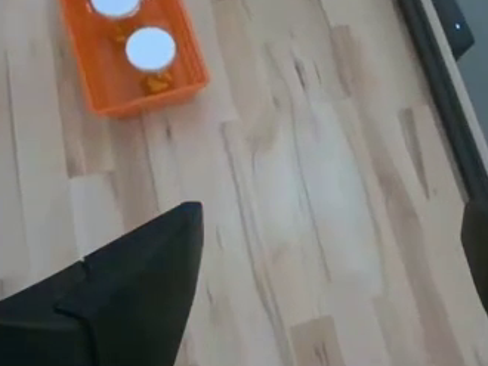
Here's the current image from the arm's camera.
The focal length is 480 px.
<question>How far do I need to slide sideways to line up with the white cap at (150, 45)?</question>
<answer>14.0 cm to the left</answer>
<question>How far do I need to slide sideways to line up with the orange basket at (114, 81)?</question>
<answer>19.2 cm to the left</answer>
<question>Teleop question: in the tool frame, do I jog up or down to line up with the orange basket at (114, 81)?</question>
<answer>down</answer>
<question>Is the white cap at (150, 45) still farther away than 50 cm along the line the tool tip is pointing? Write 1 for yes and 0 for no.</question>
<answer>0</answer>
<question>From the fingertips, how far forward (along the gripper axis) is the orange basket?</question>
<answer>around 39.4 cm</answer>
